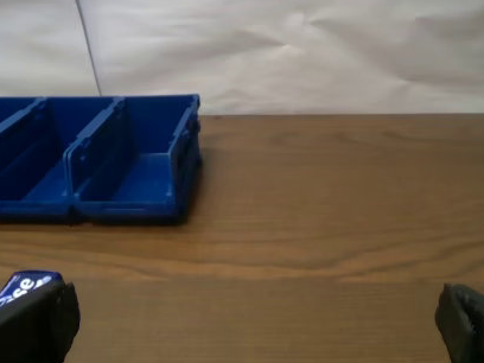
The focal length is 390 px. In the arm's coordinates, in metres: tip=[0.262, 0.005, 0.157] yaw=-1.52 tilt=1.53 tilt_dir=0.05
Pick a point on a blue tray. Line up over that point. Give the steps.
Blue tray: at (69, 158)
Going straight down, the gripper lands: below the image
Error right in the image ≈ -0.183 m
Error up in the image ≈ 0.236 m
Image right, in the arm's axes = (cos(yaw), sin(yaw)) = (cos(-1.52), sin(-1.52)) = (0.051, -0.999)
Image up, in the arm's axes = (-sin(yaw), cos(yaw)) = (0.999, 0.051)
Move = error right · image right + error up · image up = -0.183 · (0.051, -0.999) + 0.236 · (0.999, 0.051) = (0.226, 0.195) m
New position = tip + move = (0.262, 0.005) + (0.226, 0.195) = (0.488, 0.200) m
Distance to move = √(0.226² + 0.195²) = 0.298 m
Already lined up (within 0.02 m)? 0.298 ≥ 0.02, so no
